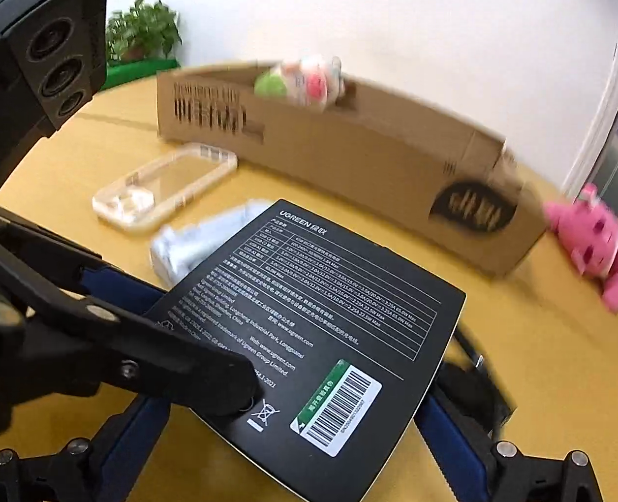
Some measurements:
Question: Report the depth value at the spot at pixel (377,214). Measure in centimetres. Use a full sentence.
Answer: The depth of the spot at pixel (377,214) is 31.0 centimetres.

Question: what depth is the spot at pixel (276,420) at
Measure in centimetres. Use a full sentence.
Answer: From where the picture was taken, the spot at pixel (276,420) is about 8.8 centimetres away.

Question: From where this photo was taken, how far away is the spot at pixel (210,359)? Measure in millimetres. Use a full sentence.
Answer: Looking through the camera, the spot at pixel (210,359) is about 79 millimetres away.

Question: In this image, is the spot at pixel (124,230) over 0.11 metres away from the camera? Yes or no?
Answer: yes

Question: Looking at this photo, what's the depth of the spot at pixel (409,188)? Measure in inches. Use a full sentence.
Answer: The spot at pixel (409,188) sits 11.0 inches from the camera.

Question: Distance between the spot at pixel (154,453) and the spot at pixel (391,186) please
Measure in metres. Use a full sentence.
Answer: Between the spot at pixel (154,453) and the spot at pixel (391,186), the distance is 0.287 metres.

